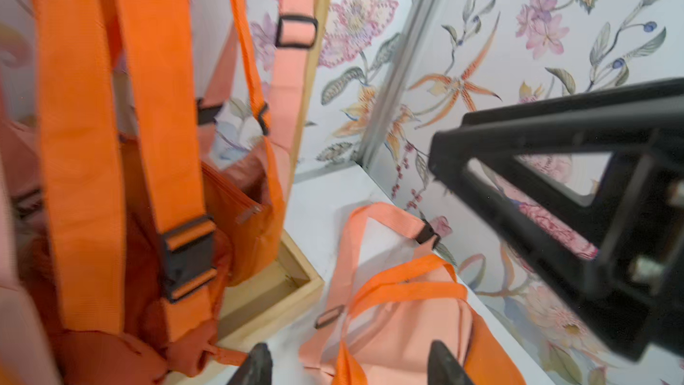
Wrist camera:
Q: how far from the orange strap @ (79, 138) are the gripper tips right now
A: About 183 mm.
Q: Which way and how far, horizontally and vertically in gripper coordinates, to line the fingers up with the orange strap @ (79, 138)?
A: Left by 148 mm, up by 27 mm.
